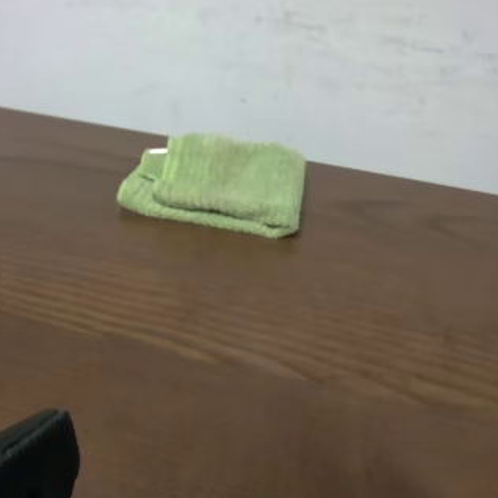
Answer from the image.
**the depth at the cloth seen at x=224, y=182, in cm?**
48.2 centimeters

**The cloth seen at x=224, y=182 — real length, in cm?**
15.9 centimeters

